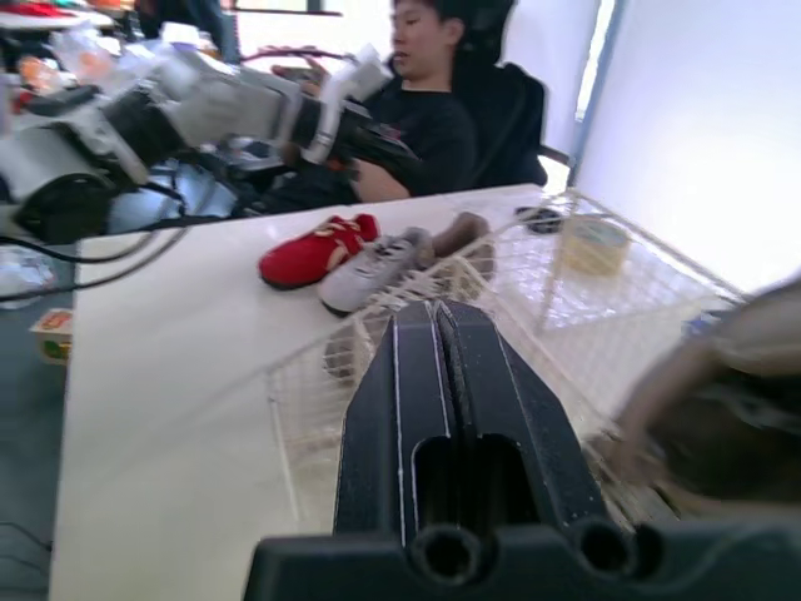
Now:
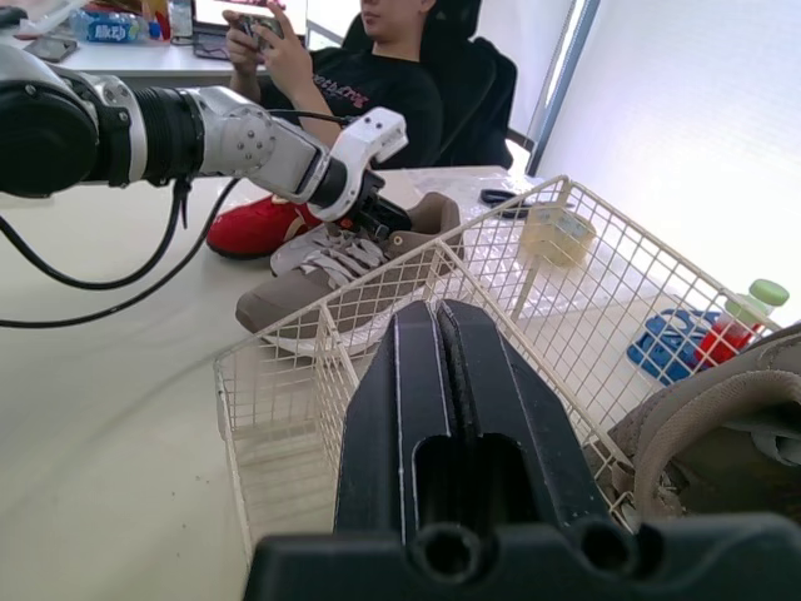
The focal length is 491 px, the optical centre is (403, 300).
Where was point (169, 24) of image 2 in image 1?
hidden
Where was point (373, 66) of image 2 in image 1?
[405, 102]
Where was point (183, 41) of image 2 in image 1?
hidden
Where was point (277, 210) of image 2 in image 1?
[320, 242]
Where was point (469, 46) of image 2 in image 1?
[498, 72]
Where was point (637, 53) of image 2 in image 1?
[665, 60]
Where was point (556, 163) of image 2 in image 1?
[593, 176]
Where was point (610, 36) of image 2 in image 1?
[636, 48]
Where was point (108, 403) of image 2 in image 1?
[179, 420]
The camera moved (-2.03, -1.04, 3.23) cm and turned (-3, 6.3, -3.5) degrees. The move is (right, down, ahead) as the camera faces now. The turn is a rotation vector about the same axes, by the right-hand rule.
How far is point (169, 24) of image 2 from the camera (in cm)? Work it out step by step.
In image 1: hidden, so can't triangulate
Estimated depth ≈ 129.1 cm
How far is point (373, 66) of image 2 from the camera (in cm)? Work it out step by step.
In image 1: (405, 102)
Lens distortion: small
Corrected for the turn = (405, 102) rotated by (3, -6.3, 3.5) degrees = (364, 69)
Parallax in x = 364 - 373 = -9 px, too small to triangulate
Estimated depth ≈ 104.6 cm
